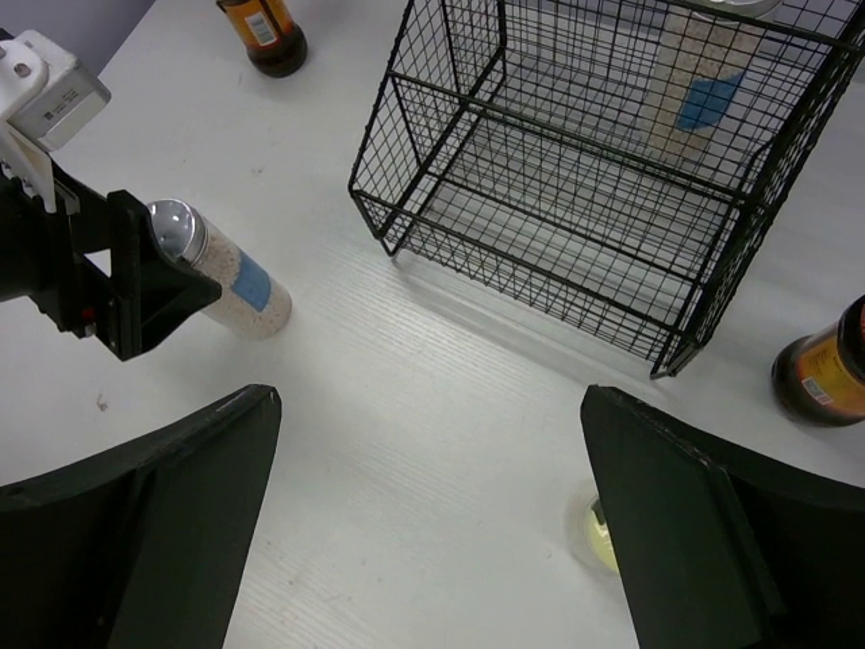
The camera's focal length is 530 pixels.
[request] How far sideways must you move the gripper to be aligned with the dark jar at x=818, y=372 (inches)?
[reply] right by 9.6 inches
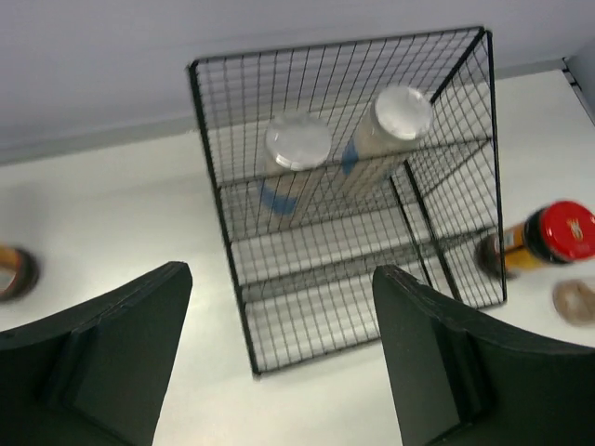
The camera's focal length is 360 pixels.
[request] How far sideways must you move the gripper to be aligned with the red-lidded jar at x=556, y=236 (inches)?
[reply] right by 10.7 inches
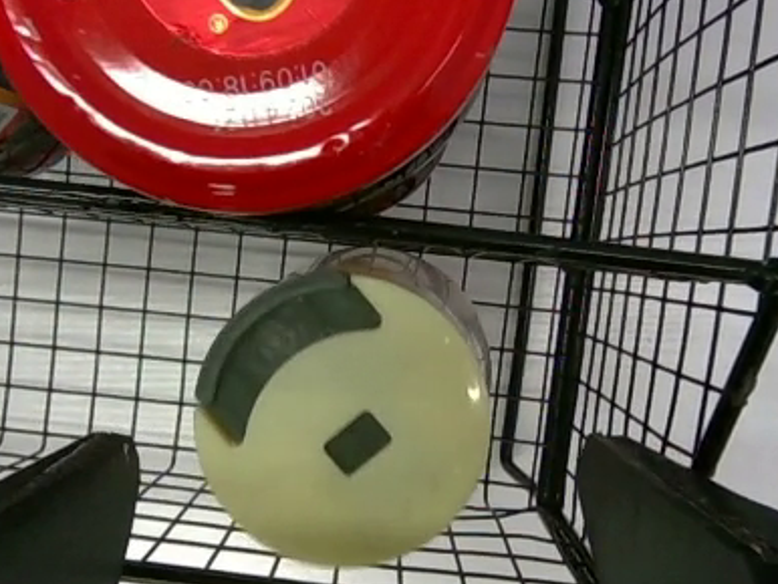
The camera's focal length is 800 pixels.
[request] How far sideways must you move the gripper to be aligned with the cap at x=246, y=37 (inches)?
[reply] left by 0.5 inches
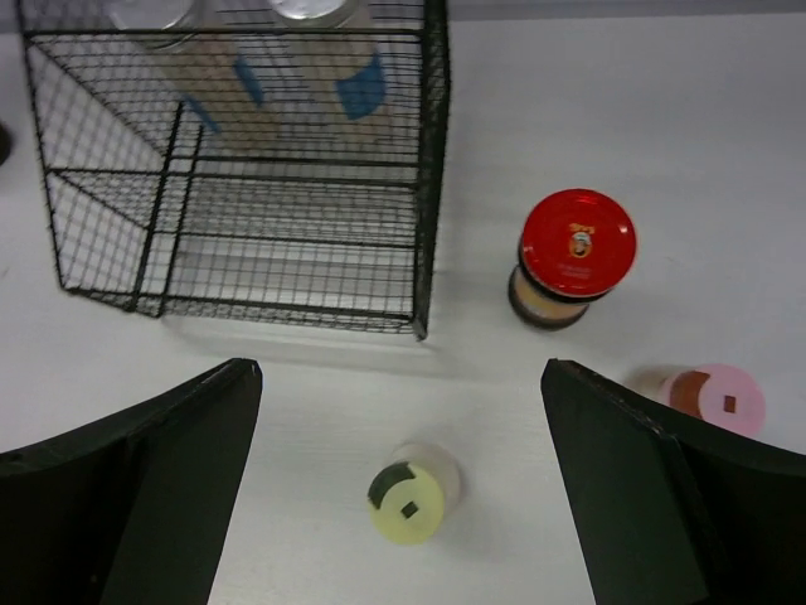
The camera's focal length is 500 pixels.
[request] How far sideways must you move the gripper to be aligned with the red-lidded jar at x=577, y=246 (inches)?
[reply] right by 4.0 inches
